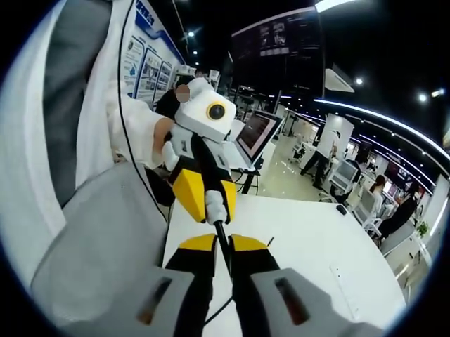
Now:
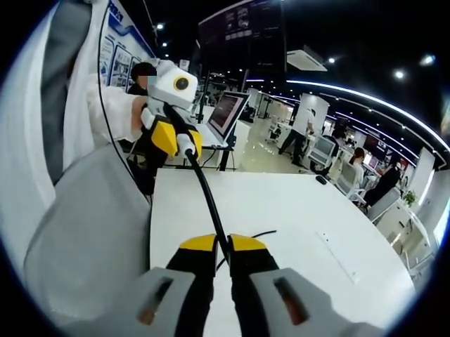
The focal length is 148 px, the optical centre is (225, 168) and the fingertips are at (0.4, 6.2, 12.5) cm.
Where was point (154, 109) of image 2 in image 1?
[179, 143]
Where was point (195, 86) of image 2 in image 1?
[232, 115]
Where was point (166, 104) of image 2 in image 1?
[195, 136]
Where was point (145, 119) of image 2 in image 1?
[167, 157]
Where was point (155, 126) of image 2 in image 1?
[177, 172]
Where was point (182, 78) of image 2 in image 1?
[217, 105]
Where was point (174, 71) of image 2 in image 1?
[208, 95]
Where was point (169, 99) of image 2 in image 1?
[199, 129]
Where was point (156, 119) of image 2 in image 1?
[180, 161]
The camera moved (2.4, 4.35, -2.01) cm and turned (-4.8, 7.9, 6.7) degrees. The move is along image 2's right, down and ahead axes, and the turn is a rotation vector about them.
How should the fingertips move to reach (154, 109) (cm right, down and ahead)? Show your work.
In image 1: (179, 143)
Lens distortion: too large to triangulate
Estimated depth ≈ 17.3 cm
Right of the camera ≈ -9.6 cm
Down from the camera ≈ -8.1 cm
From the fingertips = (right, down, depth) - fingertips = (-9.6, -8.1, 17.3) - (0.4, 6.2, 12.5) = (-10.0, -14.3, 4.8) cm
Between the fingers? no
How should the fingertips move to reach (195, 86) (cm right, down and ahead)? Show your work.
In image 1: (232, 115)
Lens distortion: too large to triangulate
Estimated depth ≈ 21.0 cm
Right of the camera ≈ -4.8 cm
Down from the camera ≈ -13.5 cm
From the fingertips = (right, down, depth) - fingertips = (-4.8, -13.5, 21.0) - (0.4, 6.2, 12.5) = (-5.2, -19.7, 8.5) cm
Between the fingers? no
